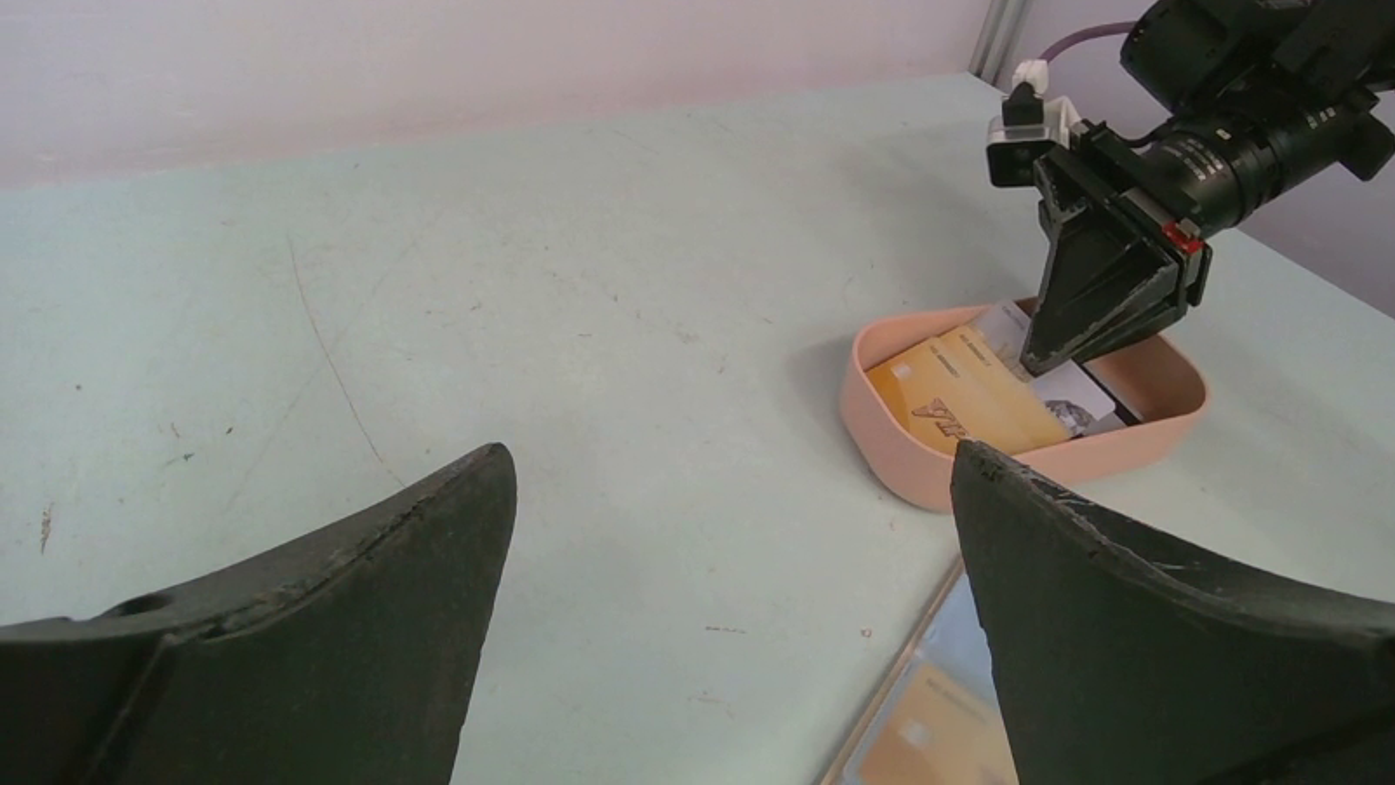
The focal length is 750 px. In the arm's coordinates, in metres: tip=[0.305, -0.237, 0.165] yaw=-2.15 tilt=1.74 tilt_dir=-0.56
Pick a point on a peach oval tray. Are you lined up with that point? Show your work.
Peach oval tray: at (1154, 380)
Where the gripper would land if it went straight down: (669, 773)
Error right in the picture ≈ 0.253 m
Error up in the picture ≈ 0.205 m
Picture right, in the arm's axes = (cos(yaw), sin(yaw)) = (cos(-2.15), sin(-2.15)) = (-0.547, -0.837)
Picture up, in the arm's axes = (-sin(yaw), cos(yaw)) = (0.837, -0.547)
Move = error right * picture right + error up * picture up = 0.253 * (-0.547, -0.837) + 0.205 * (0.837, -0.547) = (0.033, -0.324) m
New position = tip + move = (0.305, -0.237) + (0.033, -0.324) = (0.338, -0.561) m
Length of the move = sqrt(0.033^2 + (-0.324)^2) = 0.326 m
Lined up (within 0.02 m)? 0.326 >= 0.02, so no
